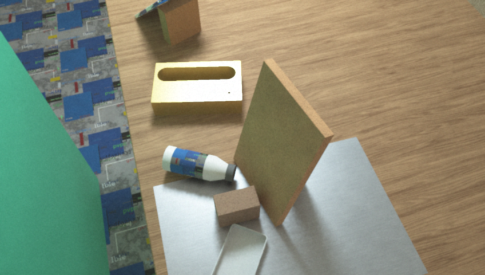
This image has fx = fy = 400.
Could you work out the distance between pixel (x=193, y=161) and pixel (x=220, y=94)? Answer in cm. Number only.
15.7
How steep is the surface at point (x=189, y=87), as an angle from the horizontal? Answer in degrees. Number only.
0
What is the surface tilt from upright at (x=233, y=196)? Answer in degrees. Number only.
90
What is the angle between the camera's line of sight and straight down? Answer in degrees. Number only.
34
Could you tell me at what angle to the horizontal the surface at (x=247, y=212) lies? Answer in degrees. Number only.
90
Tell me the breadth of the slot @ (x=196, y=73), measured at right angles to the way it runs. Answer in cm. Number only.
3.9
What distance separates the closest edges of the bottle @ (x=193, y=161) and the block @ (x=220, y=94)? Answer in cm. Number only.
9.3
